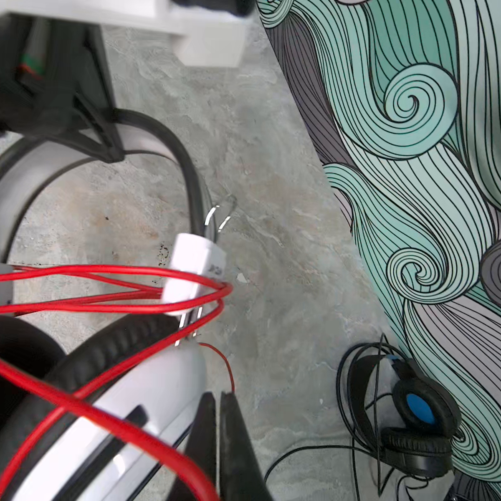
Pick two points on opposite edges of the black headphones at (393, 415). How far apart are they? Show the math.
Real size ≈ 17.2 cm
Edge pixels: (365, 446), (428, 378)
Apparent size = √((428 − 365)² + (446 − 378)²) = 93 px
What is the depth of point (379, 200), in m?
0.591
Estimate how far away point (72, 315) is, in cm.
35.6
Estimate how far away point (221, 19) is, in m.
0.099
